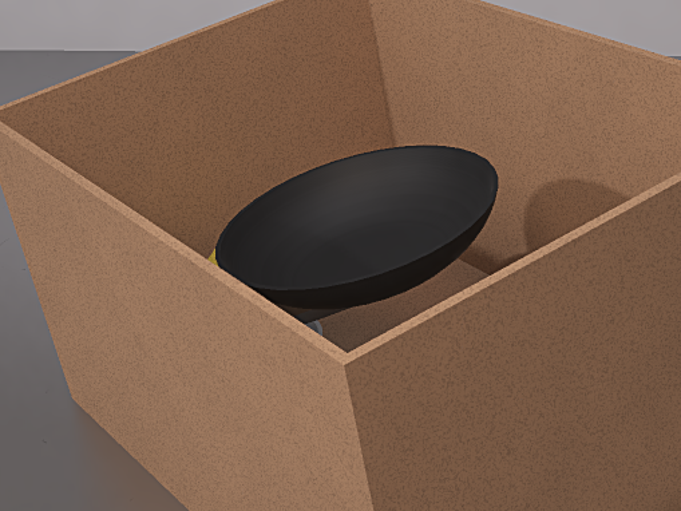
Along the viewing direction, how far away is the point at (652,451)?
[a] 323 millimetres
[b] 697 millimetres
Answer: [b] 697 millimetres
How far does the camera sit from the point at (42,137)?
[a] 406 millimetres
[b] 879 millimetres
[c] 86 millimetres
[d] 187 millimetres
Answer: [b] 879 millimetres
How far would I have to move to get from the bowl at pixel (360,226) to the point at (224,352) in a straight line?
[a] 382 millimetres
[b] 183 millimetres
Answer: [b] 183 millimetres
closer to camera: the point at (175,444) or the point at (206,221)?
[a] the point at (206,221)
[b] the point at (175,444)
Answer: [b] the point at (175,444)
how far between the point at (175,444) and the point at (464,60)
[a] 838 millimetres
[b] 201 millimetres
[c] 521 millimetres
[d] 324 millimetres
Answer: [d] 324 millimetres
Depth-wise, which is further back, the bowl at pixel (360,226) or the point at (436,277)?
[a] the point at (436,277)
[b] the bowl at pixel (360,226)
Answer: [a] the point at (436,277)
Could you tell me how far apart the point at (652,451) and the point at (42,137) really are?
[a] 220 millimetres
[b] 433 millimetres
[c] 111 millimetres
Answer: [b] 433 millimetres
